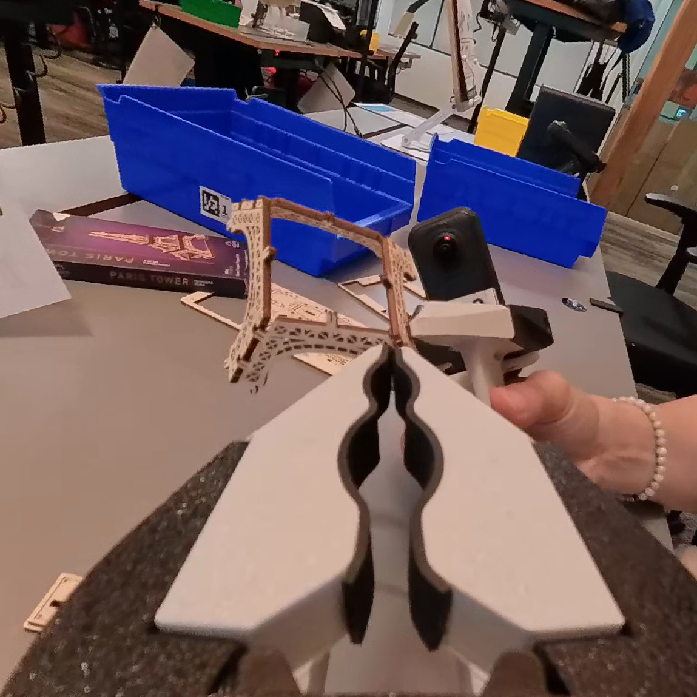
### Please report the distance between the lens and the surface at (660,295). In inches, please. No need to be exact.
55

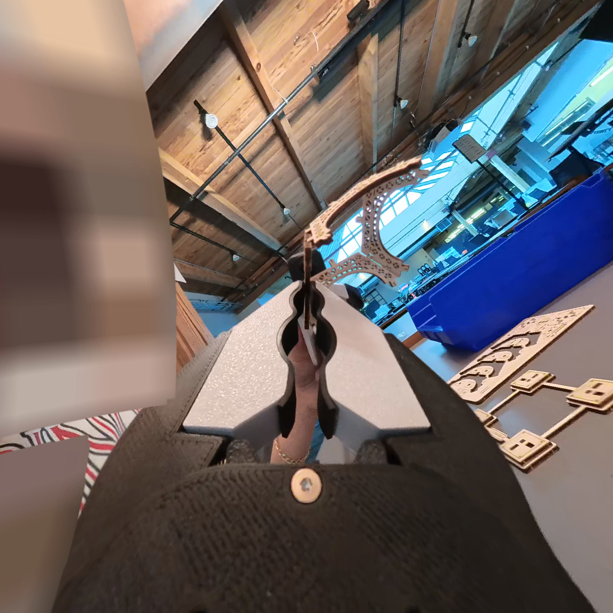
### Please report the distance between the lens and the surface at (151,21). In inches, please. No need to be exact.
45

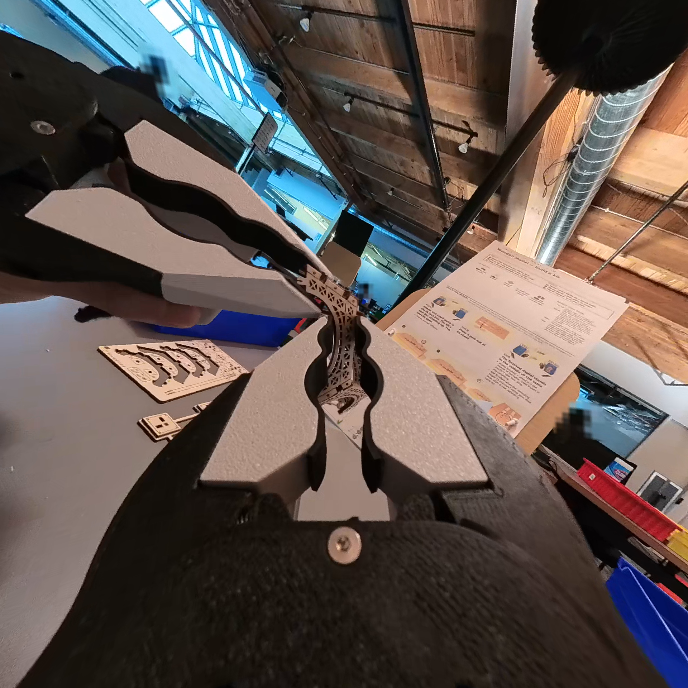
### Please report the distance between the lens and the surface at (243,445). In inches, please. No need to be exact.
3

